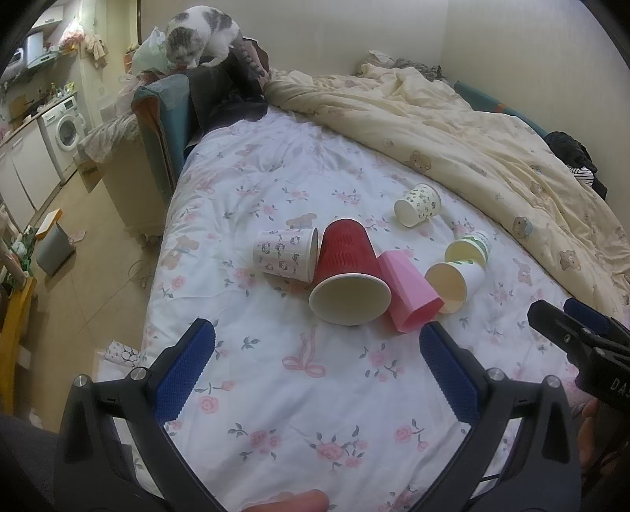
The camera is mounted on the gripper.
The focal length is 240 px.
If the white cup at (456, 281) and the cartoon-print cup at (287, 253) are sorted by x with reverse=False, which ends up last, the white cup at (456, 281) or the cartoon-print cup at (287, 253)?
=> The white cup.
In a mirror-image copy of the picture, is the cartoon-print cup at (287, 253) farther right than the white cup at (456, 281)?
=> Yes.
